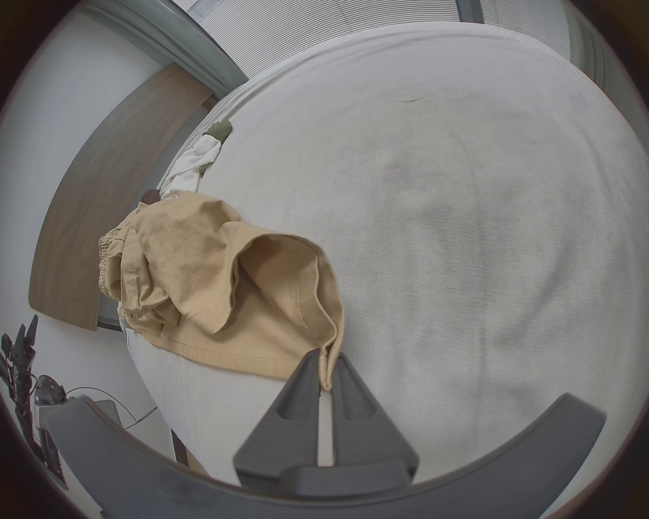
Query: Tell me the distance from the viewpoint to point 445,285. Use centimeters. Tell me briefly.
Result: The camera is separated from point 445,285 by 8.1 centimetres.
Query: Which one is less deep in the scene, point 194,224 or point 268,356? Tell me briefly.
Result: Checking point 194,224 against point 268,356, the one with less depth is point 268,356.
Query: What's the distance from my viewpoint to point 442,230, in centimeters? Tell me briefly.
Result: Point 442,230 has a depth from the camera of 9.0 centimetres.
